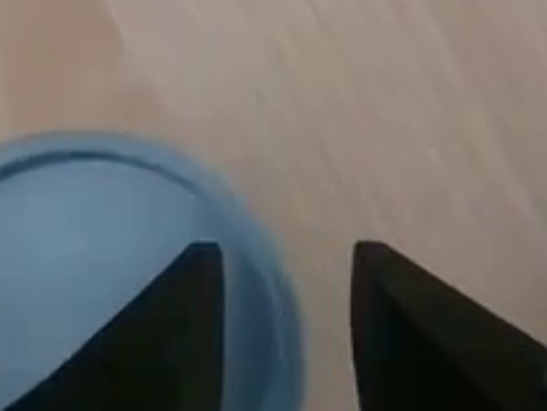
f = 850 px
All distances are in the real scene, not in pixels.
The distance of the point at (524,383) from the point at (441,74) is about 0.120 m.
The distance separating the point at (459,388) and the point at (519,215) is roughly 0.116 m.
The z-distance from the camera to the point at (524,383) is 0.072 m.
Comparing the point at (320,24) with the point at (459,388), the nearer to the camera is the point at (459,388).
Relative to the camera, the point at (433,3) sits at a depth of 0.184 m.
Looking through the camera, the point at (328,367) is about 0.179 m away.
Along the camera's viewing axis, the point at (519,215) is 0.182 m out.
